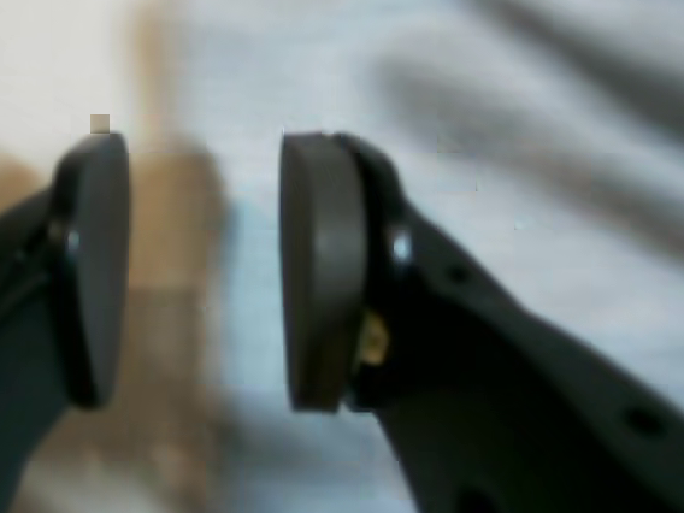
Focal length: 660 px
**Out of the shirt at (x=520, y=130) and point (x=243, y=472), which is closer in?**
the shirt at (x=520, y=130)

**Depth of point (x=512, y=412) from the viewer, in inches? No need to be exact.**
3 inches

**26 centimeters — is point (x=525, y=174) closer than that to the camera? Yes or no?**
yes

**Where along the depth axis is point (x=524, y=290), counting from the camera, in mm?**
157 millimeters

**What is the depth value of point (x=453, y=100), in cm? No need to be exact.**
15 centimeters

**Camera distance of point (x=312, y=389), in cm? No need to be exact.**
10 centimeters

